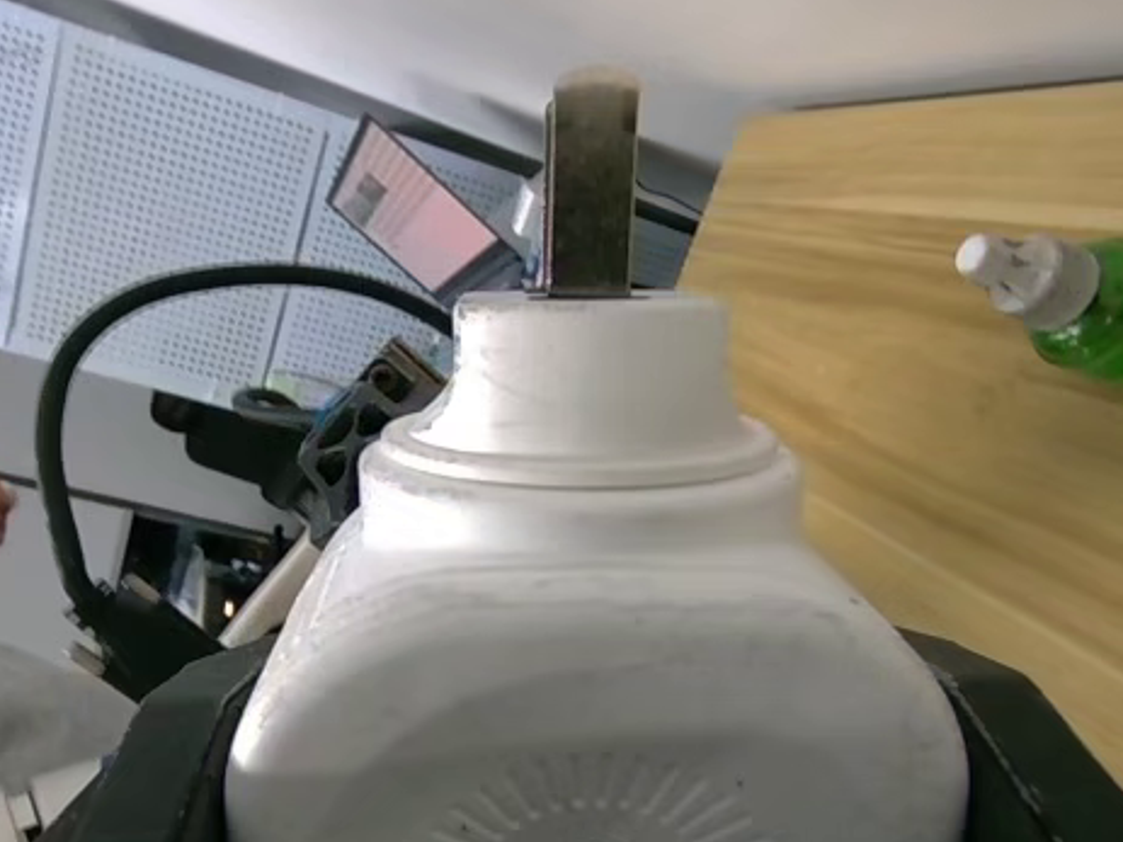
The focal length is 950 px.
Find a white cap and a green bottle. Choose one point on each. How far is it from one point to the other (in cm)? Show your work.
White cap: pixel (1044, 280), depth ≈ 30.0 cm
Green bottle: pixel (1107, 309), depth ≈ 30.6 cm
Offset in the image plane ≈ 2.5 cm
Depth offset = 30.6 - 30.0 = 0.6 cm
Total distance = sqrt(offset in the image plane^2 + depth offset^2) = sqrt(2.5^2 + 0.6^2) = 2.6 cm
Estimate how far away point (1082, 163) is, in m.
0.360
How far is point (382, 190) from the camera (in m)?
1.116
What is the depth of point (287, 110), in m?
1.247
